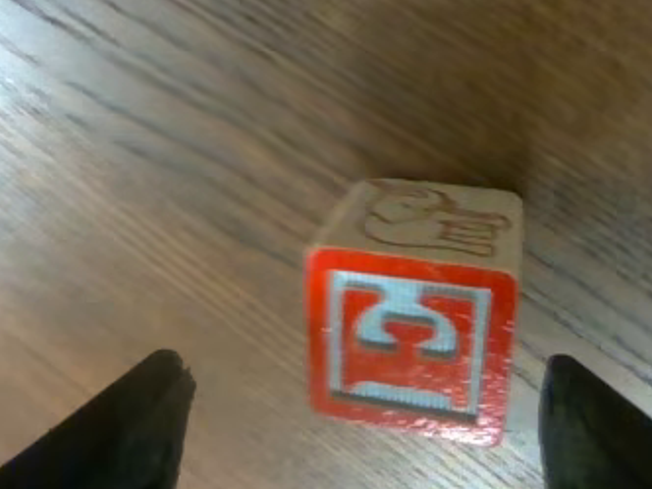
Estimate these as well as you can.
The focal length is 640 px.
Input: you're the gripper. is the block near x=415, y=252 less than 9.1 millimetres from your fingertips?
Output: no
